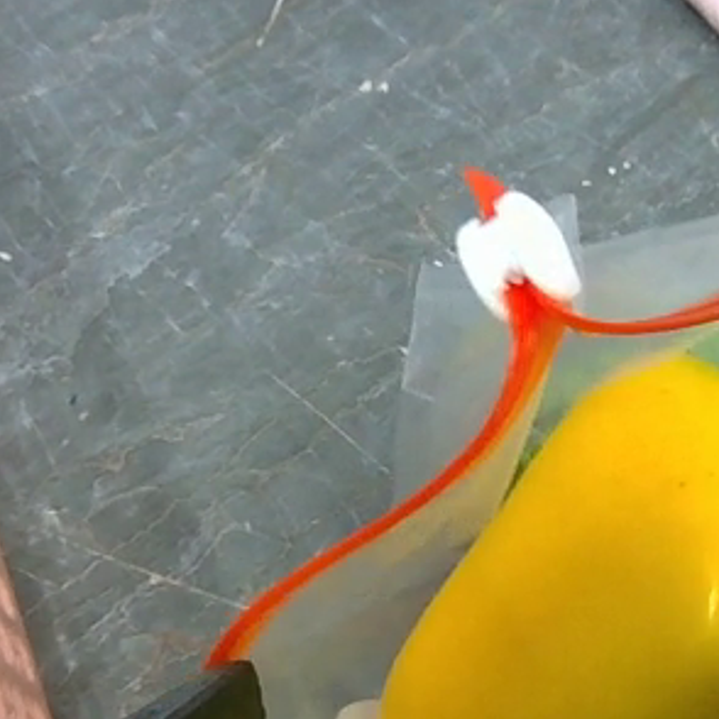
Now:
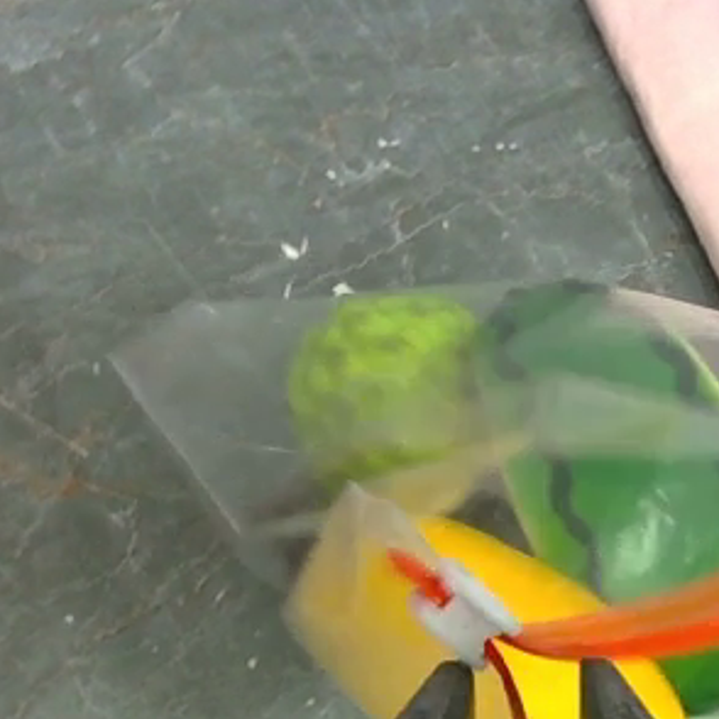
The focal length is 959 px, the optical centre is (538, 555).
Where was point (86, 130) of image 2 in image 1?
[202, 307]
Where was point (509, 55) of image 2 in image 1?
[603, 74]
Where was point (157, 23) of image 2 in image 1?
[247, 185]
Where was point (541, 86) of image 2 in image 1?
[645, 92]
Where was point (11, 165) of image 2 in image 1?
[142, 361]
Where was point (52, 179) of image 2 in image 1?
[179, 362]
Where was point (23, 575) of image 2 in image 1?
out of view
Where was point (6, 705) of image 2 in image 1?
out of view
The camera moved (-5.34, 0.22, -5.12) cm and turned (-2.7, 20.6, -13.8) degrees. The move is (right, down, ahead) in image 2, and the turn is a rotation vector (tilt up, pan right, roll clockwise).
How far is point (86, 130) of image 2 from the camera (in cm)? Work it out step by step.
Same point in image 1: (202, 307)
Lens distortion: small
Corrected for the turn = (202, 307) rotated by (2.7, -20.6, 13.8) degrees = (-170, 60)
Disparity in x = -170 - 86 = -256 px
Pixels from centre = -170 - 538 = -708 px
Depth = (focal length * move right - pixels from centre * move ahead) / disparity = (959 * (-5.34) - (-708) * (-5.12)) / (-256) = (-5121.06 - 3624.96) / (-256) = -8746.02 / (-256) = 34.2 cm
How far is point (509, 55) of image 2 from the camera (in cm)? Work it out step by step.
Same point in image 1: (603, 74)
Lens distortion: small
Corrected for the turn = (603, 74) rotated by (2.7, -20.6, 13.8) degrees = (378, -5)
Disparity in x = 378 - 509 = -131 px
Pixels from centre = 378 - 538 = -160 px
Depth = (focal length * move right - pixels from centre * move ahead) / disparity = (959 * (-5.34) - (-160) * (-5.12)) / (-131) = (-5121.06 - 819.2) / (-131) = -5940.26 / (-131) = 45.3 cm
